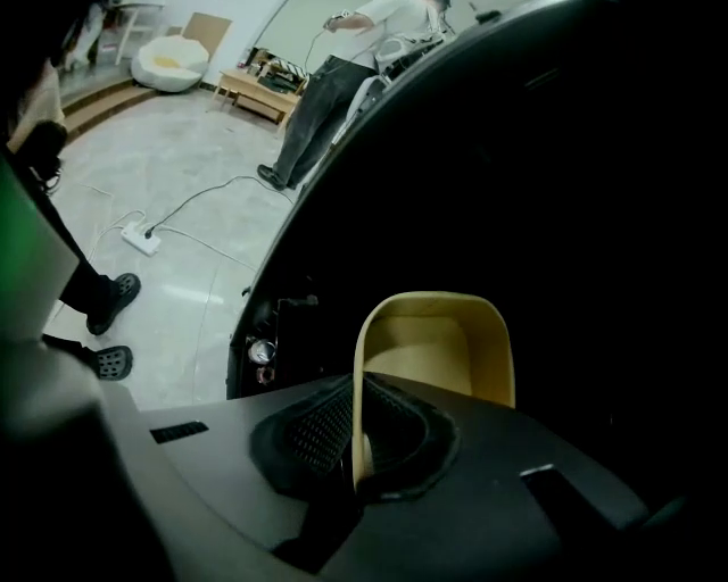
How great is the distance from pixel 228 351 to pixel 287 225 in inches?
29.36

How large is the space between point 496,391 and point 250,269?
100.8 cm

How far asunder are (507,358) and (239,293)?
0.941 m

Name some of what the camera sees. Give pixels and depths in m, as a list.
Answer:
- container [438,340]: 0.137 m

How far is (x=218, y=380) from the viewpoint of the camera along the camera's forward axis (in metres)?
0.518

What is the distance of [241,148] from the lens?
1068mm

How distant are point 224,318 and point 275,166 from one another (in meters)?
1.160

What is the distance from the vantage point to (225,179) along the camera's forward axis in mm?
881

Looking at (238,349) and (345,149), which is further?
(238,349)

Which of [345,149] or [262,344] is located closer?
[345,149]

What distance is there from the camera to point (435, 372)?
0.132 meters

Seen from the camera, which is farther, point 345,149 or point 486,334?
point 486,334

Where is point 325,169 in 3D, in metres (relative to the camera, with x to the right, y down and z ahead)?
(-0.023, -0.076, 0.095)

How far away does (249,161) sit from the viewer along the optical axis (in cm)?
108.0

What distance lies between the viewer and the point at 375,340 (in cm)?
13.2

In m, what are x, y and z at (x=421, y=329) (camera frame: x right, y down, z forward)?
(0.050, 0.033, 0.137)

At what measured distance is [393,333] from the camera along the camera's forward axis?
13.4 cm

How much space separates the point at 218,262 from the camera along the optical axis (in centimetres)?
70.8
